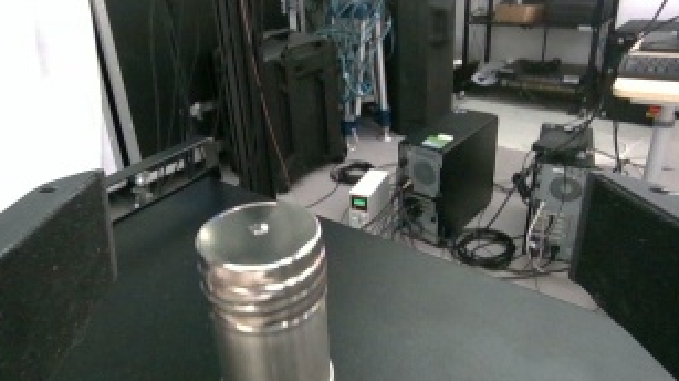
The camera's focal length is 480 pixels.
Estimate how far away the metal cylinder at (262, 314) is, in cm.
15.0
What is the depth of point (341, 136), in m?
2.258
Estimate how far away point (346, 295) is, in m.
0.238
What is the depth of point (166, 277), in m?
0.262
